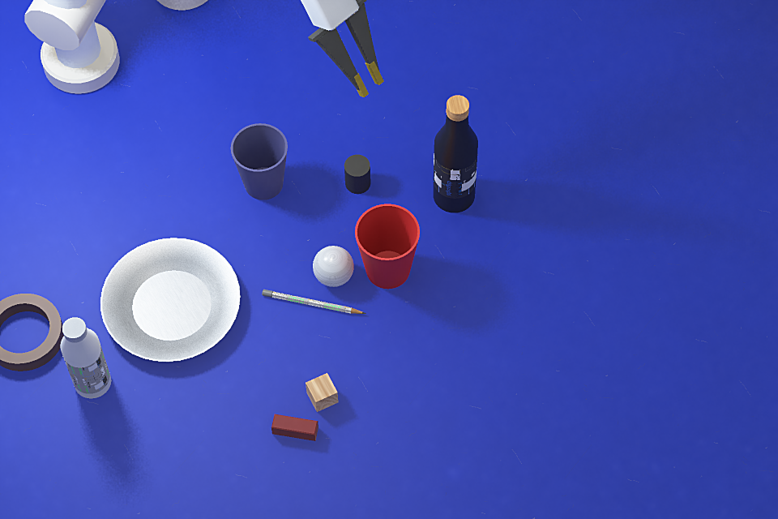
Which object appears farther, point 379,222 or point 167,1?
point 167,1

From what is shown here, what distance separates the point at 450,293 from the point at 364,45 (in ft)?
1.202

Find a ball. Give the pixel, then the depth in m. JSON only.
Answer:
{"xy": [333, 266], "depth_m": 2.534}

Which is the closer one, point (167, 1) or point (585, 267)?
point (585, 267)

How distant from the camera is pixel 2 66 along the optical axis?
2.764 m

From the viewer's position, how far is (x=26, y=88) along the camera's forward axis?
9.004 feet

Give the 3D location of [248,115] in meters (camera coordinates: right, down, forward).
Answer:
(-0.206, -0.211, 2.718)

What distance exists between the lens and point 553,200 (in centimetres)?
264.3

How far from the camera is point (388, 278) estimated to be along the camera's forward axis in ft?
8.333

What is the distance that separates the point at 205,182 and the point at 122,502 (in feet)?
1.631

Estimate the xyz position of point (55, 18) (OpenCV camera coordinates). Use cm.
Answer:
(-46.5, -33.6, 258.7)

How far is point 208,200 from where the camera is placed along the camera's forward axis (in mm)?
2648

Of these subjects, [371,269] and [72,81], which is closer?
[371,269]

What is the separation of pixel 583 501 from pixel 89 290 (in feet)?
2.432

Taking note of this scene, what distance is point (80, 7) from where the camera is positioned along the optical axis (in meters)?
2.606

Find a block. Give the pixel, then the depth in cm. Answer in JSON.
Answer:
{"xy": [295, 427], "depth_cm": 245.1}

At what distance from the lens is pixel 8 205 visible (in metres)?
2.647

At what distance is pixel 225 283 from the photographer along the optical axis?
2565mm

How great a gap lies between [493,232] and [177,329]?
1.523 ft
